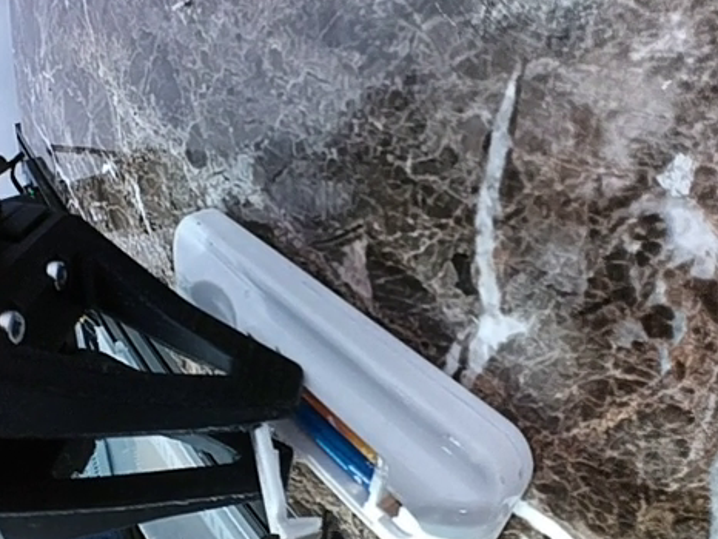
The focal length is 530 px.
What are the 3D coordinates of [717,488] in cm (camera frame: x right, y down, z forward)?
(6.1, 3.5, 7.0)

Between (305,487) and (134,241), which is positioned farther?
(134,241)

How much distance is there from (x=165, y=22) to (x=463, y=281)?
0.143m

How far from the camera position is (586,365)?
0.086m

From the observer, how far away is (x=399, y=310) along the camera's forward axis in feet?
0.394

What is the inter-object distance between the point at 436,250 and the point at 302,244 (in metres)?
0.047

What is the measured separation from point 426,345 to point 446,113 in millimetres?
51

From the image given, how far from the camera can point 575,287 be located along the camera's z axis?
0.277 feet

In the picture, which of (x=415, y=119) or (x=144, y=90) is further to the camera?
(x=144, y=90)

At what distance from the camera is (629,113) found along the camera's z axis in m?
0.069

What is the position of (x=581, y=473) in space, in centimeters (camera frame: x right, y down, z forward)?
(4.4, 3.9, 9.1)

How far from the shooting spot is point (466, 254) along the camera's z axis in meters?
0.101

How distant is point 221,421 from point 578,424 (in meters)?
0.070

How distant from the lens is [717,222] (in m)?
0.063

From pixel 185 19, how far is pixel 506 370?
14.5 cm

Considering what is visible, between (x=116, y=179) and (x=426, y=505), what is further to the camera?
(x=116, y=179)

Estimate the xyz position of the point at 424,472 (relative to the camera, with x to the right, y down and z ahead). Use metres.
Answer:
(0.013, 0.038, 0.095)

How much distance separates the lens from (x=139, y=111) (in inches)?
8.16

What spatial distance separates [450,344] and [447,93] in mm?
51

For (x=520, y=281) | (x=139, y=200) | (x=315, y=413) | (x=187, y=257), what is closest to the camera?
(x=520, y=281)

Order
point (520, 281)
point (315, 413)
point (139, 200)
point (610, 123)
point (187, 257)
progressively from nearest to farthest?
point (610, 123) → point (520, 281) → point (315, 413) → point (187, 257) → point (139, 200)

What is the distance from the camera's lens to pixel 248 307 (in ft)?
0.439

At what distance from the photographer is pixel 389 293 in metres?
0.121
